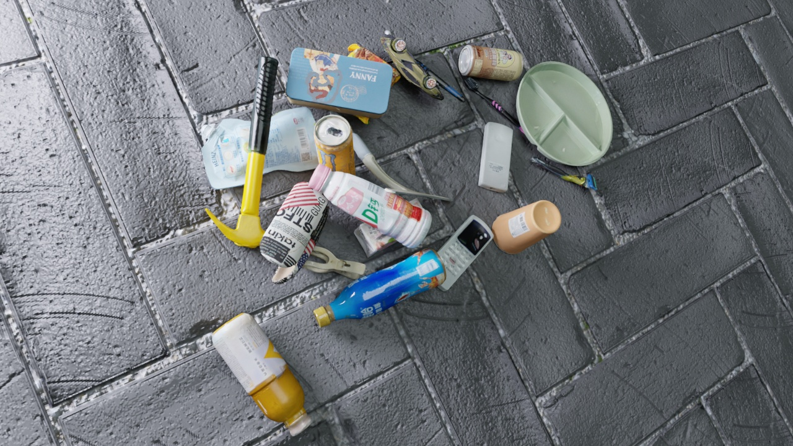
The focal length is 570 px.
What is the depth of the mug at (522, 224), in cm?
100.5
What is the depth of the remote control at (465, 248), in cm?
100.5
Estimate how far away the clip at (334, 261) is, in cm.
91.6
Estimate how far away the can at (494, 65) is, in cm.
111.3
